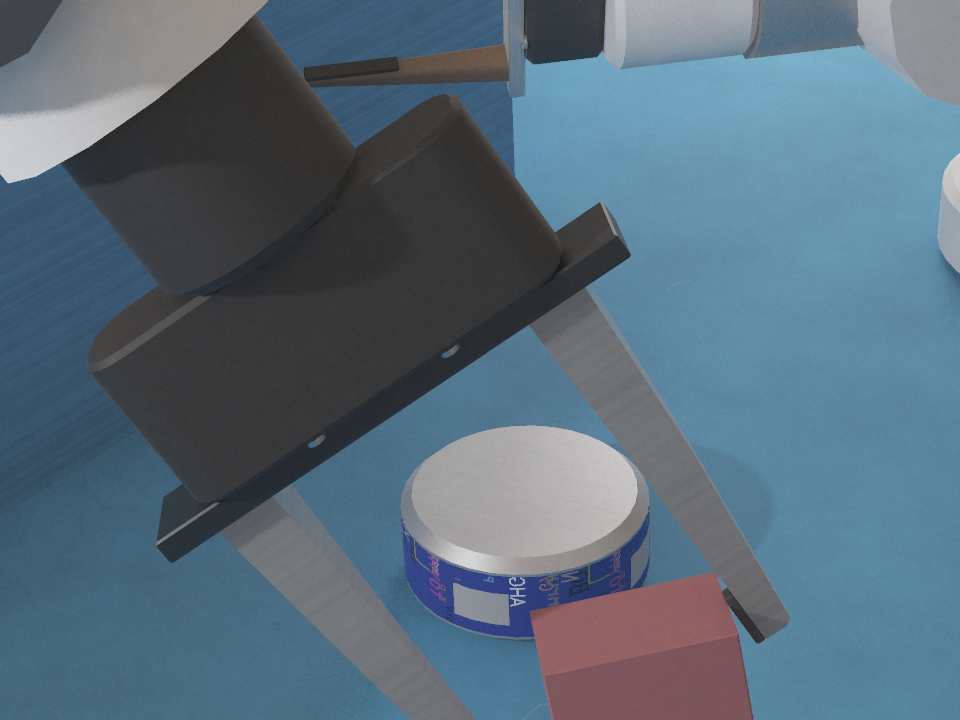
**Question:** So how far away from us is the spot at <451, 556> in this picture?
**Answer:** 67.7 centimeters

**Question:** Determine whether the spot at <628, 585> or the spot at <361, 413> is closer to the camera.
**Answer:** the spot at <361, 413>

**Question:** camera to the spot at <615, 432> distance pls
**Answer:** 44.1 centimeters

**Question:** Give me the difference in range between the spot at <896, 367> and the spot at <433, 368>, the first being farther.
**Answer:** 39.7 centimeters

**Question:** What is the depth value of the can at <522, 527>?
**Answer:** 68.4 centimeters

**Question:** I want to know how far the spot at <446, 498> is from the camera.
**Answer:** 70.0 centimeters

